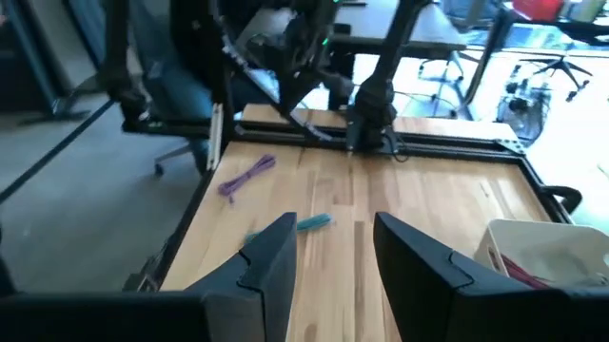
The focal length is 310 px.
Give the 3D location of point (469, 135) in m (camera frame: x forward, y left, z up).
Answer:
(0.834, -0.433, 0.099)

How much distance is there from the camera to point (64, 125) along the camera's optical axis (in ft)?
7.54

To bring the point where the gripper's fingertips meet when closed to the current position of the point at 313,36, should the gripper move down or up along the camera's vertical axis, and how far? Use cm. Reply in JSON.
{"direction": "up", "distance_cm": 21.2}

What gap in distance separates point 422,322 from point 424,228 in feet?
1.90

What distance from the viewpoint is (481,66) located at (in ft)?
8.21

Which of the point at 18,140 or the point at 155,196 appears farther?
the point at 18,140

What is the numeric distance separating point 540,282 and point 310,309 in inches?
15.18

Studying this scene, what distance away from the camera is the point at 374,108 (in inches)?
27.16

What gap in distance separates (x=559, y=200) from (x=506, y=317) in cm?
79.5

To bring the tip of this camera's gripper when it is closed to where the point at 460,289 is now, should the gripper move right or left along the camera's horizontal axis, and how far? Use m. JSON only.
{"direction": "right", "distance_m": 0.017}

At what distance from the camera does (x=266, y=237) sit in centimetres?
8.4

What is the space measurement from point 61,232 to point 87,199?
22.3 cm

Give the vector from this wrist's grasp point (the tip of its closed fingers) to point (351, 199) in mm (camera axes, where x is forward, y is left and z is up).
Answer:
(550, -77, -42)

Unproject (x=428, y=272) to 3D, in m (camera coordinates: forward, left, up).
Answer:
(0.067, -0.026, -0.022)

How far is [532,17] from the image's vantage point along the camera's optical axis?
195.5cm

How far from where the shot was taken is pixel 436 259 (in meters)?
0.07

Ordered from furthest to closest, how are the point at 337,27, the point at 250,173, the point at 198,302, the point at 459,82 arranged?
1. the point at 459,82
2. the point at 337,27
3. the point at 250,173
4. the point at 198,302

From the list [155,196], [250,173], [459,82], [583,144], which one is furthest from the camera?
[459,82]

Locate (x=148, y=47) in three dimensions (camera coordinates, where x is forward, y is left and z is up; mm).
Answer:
(1639, 869, 671)

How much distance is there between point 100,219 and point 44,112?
1436 mm

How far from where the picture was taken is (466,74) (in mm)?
2981

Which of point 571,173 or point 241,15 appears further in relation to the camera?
point 571,173

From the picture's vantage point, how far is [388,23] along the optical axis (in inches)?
42.59

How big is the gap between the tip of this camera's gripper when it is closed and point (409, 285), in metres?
0.04

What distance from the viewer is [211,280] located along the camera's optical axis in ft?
0.20

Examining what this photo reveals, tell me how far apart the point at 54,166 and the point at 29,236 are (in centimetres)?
57.2

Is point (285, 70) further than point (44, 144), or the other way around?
point (44, 144)
